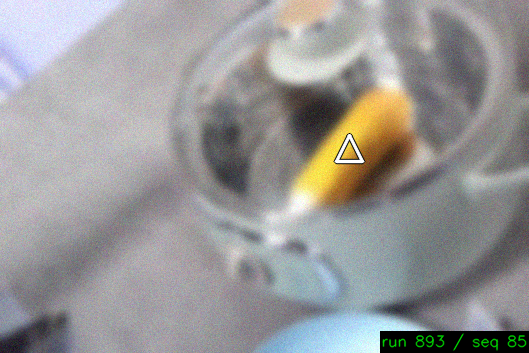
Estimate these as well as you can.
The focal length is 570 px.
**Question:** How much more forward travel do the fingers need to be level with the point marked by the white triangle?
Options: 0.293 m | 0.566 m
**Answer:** 0.293 m

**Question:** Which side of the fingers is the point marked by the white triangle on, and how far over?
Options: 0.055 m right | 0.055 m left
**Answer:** 0.055 m right

